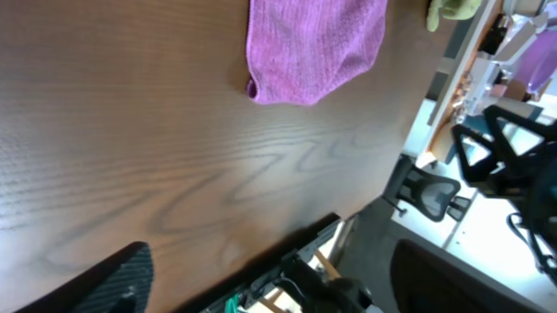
Prompt: Gripper-to-cloth at x=315, y=30 alignment offset, please. Measure in cm. Return JSON. Use signs: + is left and up.
Response: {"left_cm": -5.7, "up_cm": 4.4}

Prompt: 10 centimetres forward along the gripper axis — would that still leave it short of the cloth at x=315, y=30? Return JSON.
Response: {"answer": true}

